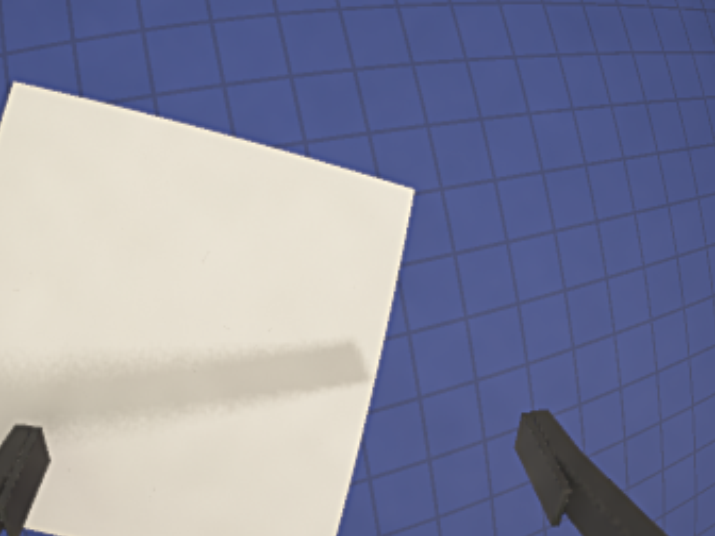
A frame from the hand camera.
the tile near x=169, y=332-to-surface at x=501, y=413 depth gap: 33 millimetres
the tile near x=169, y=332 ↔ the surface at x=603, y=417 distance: 136 millimetres
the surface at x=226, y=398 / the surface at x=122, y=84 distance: 82 millimetres
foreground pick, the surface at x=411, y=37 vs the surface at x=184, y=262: The surface at x=184, y=262
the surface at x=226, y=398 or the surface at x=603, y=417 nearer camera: The surface at x=226, y=398
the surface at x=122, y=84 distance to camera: 146 millimetres
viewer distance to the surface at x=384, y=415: 167 millimetres
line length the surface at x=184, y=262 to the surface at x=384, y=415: 65 millimetres
